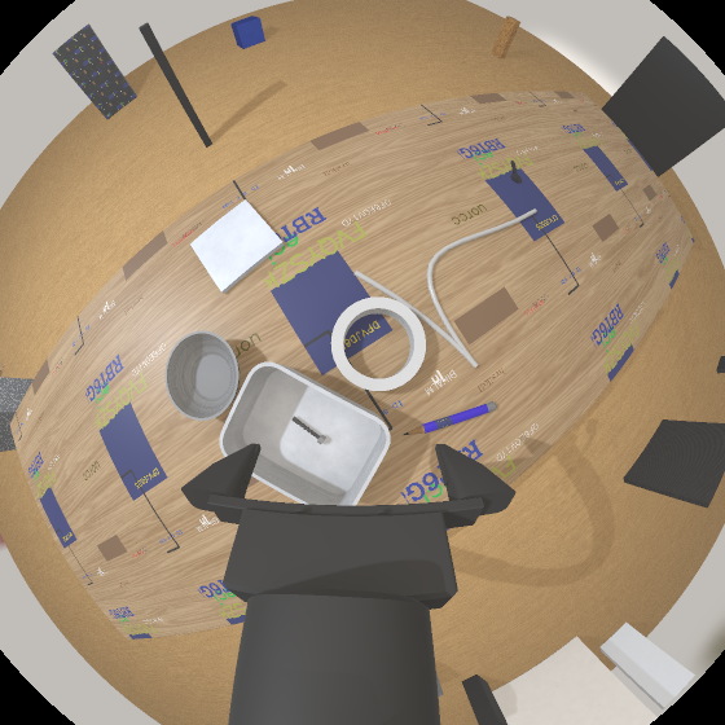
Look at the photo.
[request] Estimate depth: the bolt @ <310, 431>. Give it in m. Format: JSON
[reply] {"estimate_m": 0.308}
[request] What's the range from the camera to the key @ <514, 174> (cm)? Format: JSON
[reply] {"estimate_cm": 35.3}
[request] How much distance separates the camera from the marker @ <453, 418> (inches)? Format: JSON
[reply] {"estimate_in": 12.3}
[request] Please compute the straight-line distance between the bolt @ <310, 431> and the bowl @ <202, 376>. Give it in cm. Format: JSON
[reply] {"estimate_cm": 15.0}
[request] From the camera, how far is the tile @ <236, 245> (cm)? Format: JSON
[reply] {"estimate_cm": 32.4}
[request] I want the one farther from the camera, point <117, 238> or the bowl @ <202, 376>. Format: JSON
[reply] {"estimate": "point <117, 238>"}
